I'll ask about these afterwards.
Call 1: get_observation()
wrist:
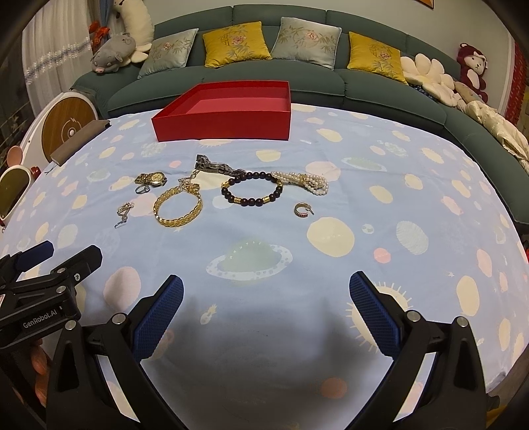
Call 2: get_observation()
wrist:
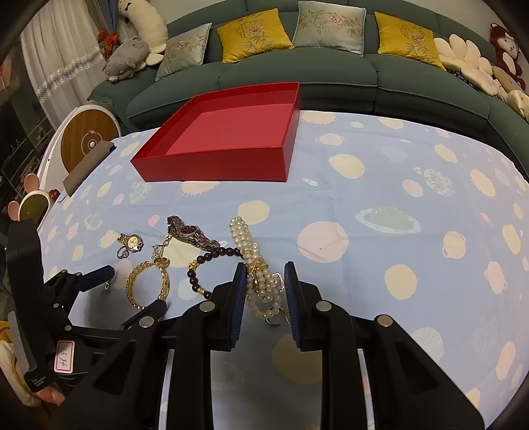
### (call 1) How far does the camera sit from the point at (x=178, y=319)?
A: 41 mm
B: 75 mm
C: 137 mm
C

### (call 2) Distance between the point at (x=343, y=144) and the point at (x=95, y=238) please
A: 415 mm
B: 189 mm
A

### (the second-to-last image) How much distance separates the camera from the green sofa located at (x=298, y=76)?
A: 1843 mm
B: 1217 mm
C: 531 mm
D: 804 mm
D

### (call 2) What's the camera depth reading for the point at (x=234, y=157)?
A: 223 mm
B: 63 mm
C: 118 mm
A

